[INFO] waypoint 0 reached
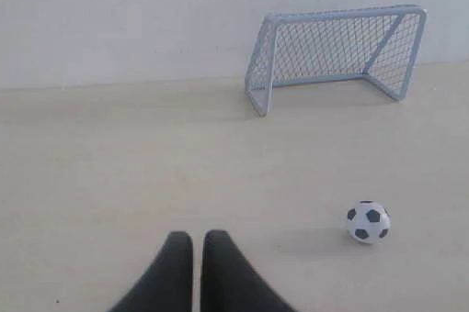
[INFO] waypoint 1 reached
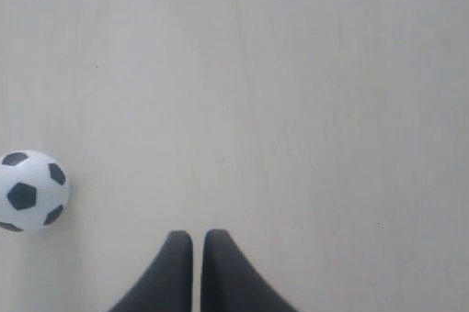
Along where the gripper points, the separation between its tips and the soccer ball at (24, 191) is 6.4 centimetres.
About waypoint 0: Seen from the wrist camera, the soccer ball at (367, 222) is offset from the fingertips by 13.6 centimetres to the right.
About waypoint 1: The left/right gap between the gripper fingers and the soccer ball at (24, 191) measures 7.1 centimetres to the left.
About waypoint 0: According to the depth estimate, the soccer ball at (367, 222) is 37.1 centimetres from the camera.
